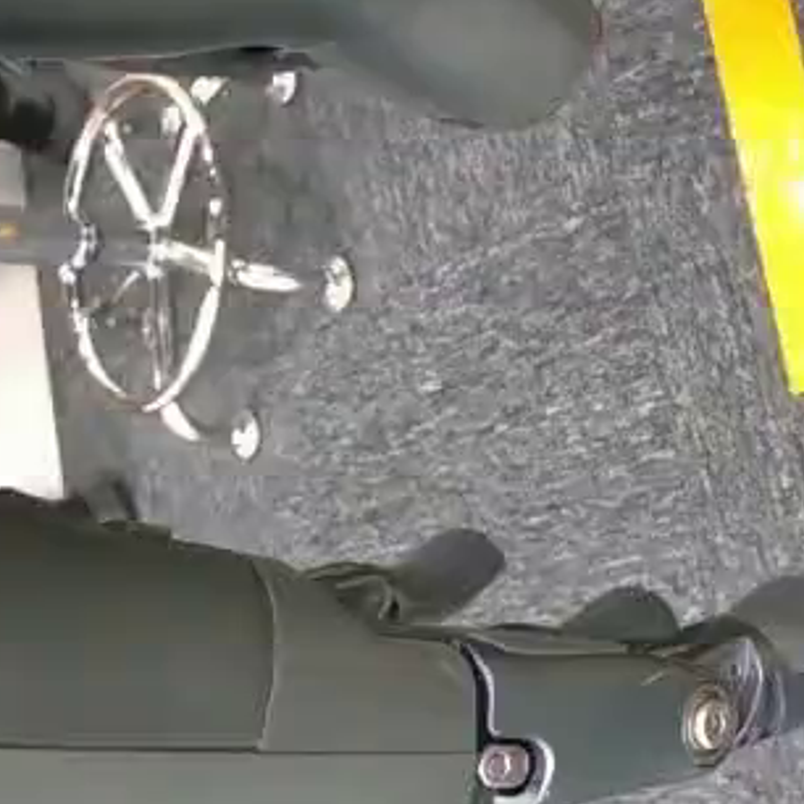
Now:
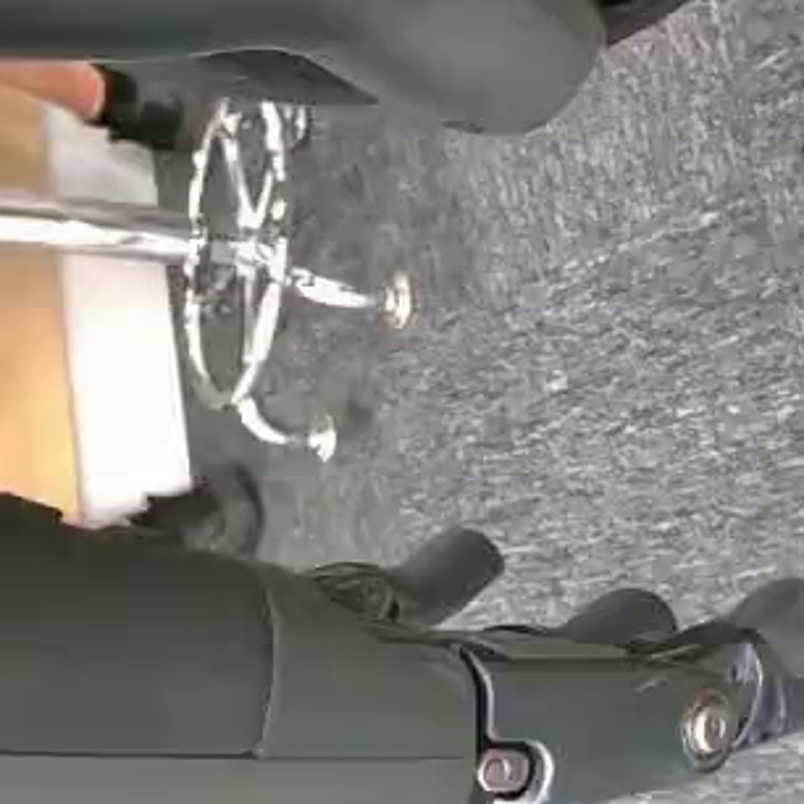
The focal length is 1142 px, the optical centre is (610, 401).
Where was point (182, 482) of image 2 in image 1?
[59, 491]
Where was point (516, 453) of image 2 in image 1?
[391, 454]
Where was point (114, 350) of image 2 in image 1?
out of view
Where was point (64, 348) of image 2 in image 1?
out of view
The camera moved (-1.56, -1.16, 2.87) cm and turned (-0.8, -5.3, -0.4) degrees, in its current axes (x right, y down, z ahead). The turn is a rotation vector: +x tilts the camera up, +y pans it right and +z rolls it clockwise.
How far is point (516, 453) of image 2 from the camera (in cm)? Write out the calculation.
Match in image 1: (391, 454)
Lens distortion: small
Without the rotation = (391, 454) rotated by (0.8, 5.3, 0.4) degrees = (499, 436)
Shift in x = 499 - 516 = -17 px
Pixels from centre = 499 - 610 = -111 px
Depth = (focal length × move right - pixels from centre × move ahead) / shift = (1142 × (-1.56) - (-111) × 2.87) / (-17) = (-1781.52 - (-318.57)) / (-17) = -1462.95 / (-17) = 86.1 cm
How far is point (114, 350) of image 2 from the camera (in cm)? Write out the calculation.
Match in image 1: out of view, so can't triangulate
Estimated depth ≈ 120.6 cm
